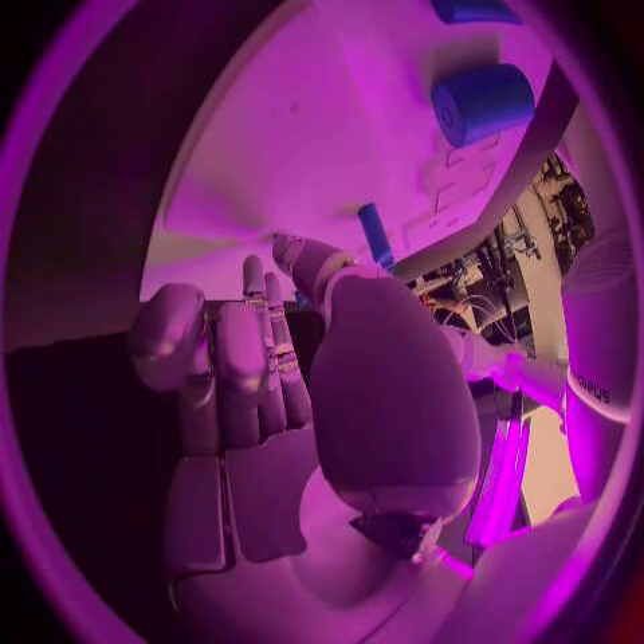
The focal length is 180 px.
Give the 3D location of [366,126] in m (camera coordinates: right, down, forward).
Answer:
(0.028, -0.089, 0.078)

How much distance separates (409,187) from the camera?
139 mm

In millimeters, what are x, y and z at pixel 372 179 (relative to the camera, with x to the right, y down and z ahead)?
(43, -89, 121)

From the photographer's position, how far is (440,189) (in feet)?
0.39

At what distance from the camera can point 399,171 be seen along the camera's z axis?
0.12 meters

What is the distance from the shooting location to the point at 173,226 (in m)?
0.09

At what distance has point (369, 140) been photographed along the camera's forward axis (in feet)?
0.29

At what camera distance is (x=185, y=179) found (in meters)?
0.06

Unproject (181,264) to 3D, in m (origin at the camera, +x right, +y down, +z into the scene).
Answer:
(-0.112, -0.037, 0.122)

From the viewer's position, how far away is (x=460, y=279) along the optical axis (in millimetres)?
1212

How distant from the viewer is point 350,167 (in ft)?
0.34

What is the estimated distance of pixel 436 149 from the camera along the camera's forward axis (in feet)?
0.32
